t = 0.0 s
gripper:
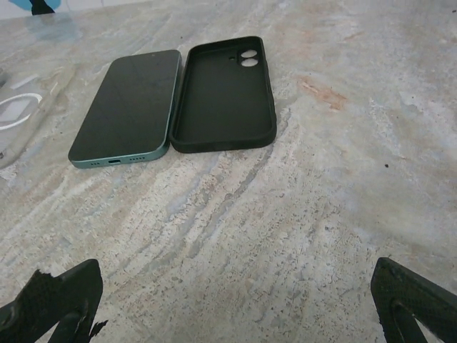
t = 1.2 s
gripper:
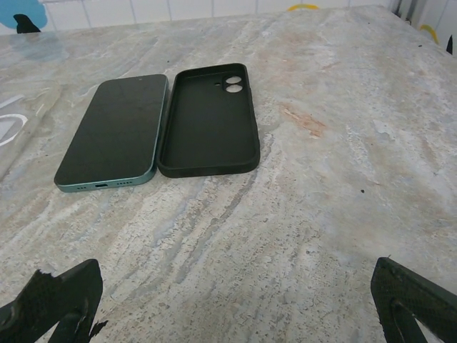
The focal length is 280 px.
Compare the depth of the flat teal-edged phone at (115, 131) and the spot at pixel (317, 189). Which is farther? the flat teal-edged phone at (115, 131)
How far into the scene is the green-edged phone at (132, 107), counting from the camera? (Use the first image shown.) 22.1 cm
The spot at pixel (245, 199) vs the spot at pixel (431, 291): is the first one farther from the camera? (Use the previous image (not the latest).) yes
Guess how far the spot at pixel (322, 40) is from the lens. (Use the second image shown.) 35.0 cm
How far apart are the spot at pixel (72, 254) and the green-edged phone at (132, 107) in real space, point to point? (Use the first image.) 11.9 cm
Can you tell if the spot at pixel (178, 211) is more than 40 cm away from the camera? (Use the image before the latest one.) no
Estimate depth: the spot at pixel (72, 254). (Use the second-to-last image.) 14.9 cm
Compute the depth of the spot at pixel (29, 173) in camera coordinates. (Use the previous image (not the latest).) 19.6 cm
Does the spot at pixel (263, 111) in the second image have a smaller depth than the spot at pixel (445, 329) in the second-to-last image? no
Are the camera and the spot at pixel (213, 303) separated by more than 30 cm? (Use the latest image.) no
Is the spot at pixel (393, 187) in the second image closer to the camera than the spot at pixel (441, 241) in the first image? no
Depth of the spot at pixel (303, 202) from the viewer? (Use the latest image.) 17.4 cm
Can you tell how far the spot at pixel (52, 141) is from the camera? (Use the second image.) 23.7 cm
